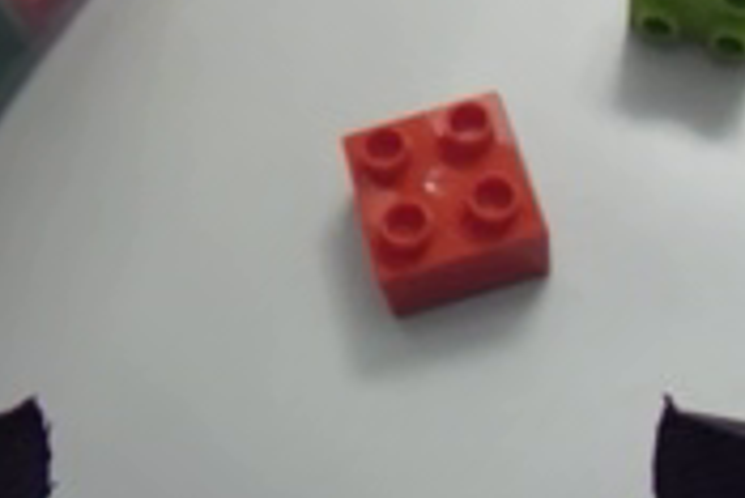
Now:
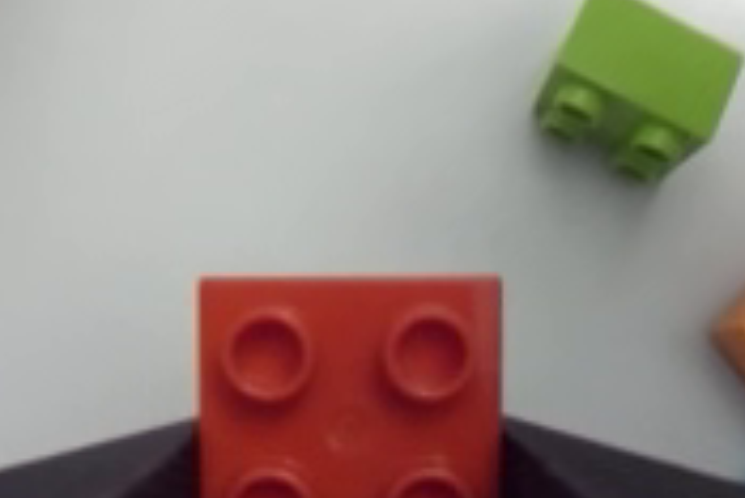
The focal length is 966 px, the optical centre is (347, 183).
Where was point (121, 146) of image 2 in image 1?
[250, 125]
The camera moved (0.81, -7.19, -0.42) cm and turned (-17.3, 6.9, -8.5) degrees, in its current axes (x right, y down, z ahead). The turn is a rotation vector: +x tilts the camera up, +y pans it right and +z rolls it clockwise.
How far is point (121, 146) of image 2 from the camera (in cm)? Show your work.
Same point in image 1: (250, 125)
Lens distortion: small
Without the rotation = (250, 125) rotated by (17.3, -6.9, 8.5) degrees = (152, -211)
Disparity in y = -211 - 146 = -357 px
Pixels from centre = -211 - 183 = -394 px
Depth = (focal length · move down - pixels from centre · move ahead) / disparity = (966 · (-7.19) - (-394) · (-0.42)) / (-357) = (-6945.54 - 165.48) / (-357) = -7111.02 / (-357) = 19.9 cm
